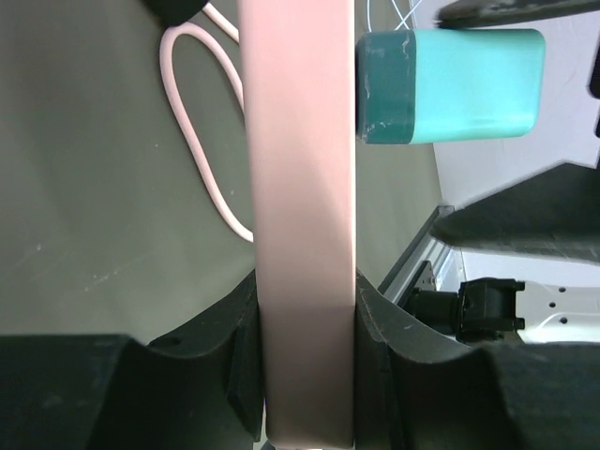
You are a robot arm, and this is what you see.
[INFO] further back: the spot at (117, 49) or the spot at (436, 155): spot at (436, 155)
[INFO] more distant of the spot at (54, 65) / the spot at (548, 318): spot at (548, 318)
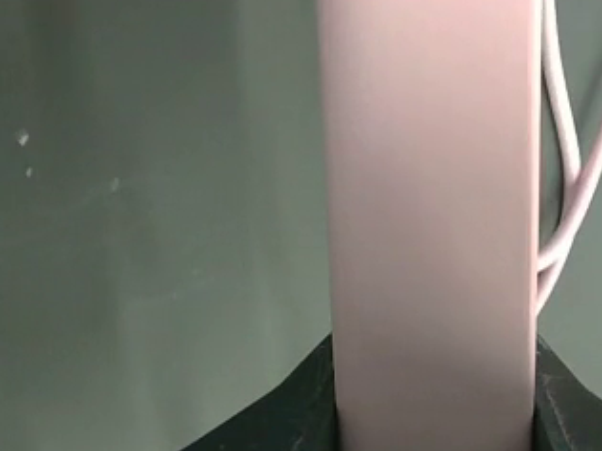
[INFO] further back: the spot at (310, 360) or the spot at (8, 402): spot at (8, 402)
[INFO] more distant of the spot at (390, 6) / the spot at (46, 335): spot at (46, 335)
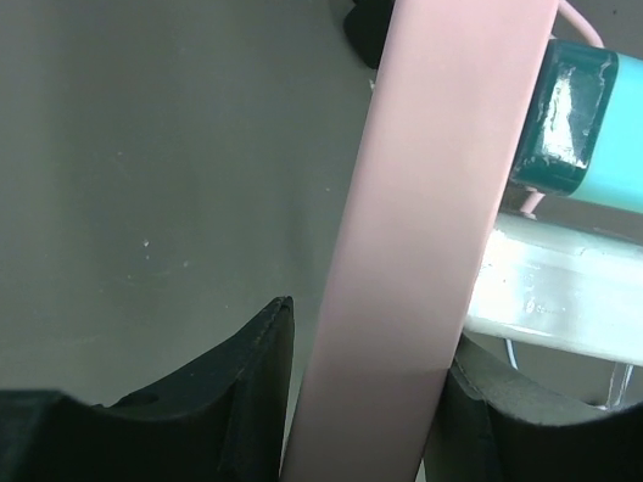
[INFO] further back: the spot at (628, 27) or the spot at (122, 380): spot at (628, 27)
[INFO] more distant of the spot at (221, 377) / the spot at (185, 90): spot at (185, 90)
